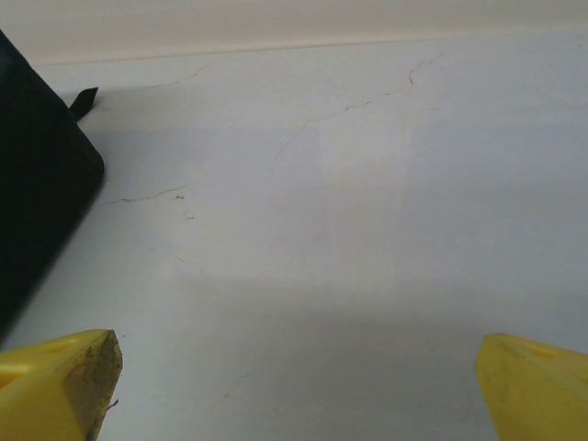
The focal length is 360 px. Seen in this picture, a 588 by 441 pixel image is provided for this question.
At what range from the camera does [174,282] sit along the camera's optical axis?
207mm

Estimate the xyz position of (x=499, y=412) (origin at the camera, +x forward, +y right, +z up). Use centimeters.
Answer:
(8.5, 5.0, -4.6)

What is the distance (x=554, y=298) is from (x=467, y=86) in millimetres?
200

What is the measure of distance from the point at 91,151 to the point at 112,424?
0.197 m

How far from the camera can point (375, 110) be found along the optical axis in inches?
11.62

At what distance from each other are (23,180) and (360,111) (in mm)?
242

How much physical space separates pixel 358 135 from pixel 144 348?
0.204 meters

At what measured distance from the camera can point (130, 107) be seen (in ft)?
1.160

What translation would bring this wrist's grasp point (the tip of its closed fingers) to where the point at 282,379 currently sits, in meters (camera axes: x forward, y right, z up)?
(0.070, -0.006, -0.039)

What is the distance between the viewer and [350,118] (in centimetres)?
29.1

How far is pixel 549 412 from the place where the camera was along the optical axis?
6.9 cm

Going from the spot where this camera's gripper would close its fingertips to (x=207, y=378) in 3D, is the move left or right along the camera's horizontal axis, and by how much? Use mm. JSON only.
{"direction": "left", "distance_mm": 41}

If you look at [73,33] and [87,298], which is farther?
[73,33]

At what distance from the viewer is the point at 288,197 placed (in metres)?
0.240

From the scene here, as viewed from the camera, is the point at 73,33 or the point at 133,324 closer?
the point at 133,324

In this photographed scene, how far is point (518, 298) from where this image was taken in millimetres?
174

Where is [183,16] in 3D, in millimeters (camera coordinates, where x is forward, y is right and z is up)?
(414, -125, 234)

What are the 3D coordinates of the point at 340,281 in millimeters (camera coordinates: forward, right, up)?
(193, 26, -33)

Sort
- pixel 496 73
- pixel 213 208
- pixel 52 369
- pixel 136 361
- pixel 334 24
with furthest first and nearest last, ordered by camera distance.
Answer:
pixel 334 24, pixel 496 73, pixel 213 208, pixel 136 361, pixel 52 369

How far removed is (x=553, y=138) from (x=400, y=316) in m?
0.180

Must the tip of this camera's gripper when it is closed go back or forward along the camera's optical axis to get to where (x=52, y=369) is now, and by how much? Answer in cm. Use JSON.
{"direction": "back", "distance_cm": 2.3}

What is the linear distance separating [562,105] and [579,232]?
0.130m

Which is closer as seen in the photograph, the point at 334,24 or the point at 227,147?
the point at 227,147

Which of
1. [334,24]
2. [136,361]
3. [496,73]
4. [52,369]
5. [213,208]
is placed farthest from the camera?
[334,24]

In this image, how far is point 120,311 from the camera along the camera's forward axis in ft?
0.652

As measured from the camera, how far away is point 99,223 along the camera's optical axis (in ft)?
0.814

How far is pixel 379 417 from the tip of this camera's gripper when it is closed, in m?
0.081
